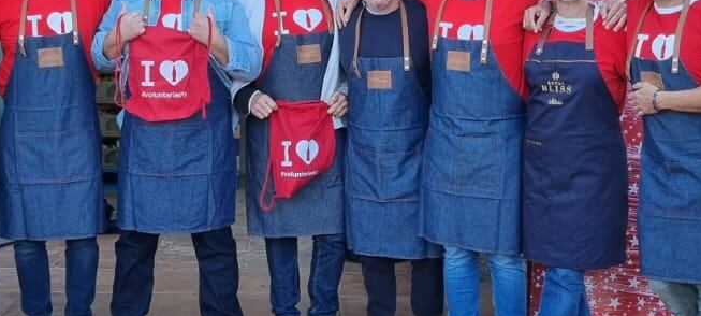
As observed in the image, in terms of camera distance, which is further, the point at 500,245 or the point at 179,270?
the point at 179,270

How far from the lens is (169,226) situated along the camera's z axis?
13.3 feet

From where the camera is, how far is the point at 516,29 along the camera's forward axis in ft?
12.2

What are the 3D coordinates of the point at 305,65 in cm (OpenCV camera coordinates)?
(-16, -34, 403)

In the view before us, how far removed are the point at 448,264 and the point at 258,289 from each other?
176 cm

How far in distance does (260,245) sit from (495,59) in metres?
3.21

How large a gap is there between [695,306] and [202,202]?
175cm

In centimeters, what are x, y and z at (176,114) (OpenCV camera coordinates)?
(-62, -16, 393)

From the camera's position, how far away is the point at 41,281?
14.0 ft

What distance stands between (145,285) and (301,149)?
0.86 m

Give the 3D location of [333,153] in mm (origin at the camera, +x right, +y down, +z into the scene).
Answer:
(-63, -19, 4084)

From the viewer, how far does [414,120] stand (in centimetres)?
397

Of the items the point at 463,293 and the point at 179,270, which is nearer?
the point at 463,293

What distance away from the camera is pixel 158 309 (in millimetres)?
5103

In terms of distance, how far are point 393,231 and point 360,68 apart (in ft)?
1.98

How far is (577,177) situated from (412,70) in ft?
2.41

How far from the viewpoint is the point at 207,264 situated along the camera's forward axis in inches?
166

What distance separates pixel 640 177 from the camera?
12.1ft

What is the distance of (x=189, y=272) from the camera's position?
5.86 meters

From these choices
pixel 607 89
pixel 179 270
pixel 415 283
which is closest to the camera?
pixel 607 89

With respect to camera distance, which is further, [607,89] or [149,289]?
[149,289]

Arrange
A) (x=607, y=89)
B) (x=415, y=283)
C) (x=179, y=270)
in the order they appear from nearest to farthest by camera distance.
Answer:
(x=607, y=89)
(x=415, y=283)
(x=179, y=270)

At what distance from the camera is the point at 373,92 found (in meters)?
3.94
